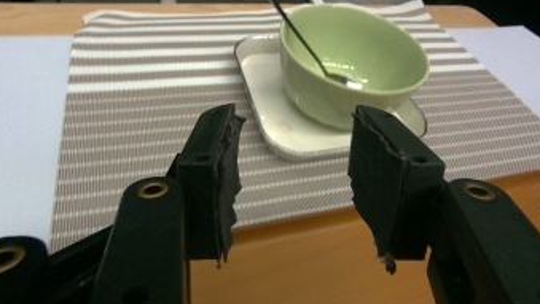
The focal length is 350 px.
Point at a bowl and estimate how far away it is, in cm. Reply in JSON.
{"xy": [367, 50], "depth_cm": 32.3}
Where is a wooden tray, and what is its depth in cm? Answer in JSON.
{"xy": [303, 268], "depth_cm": 20.9}
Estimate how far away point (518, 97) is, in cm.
38.4
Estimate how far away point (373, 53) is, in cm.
32.0
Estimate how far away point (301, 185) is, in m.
0.254
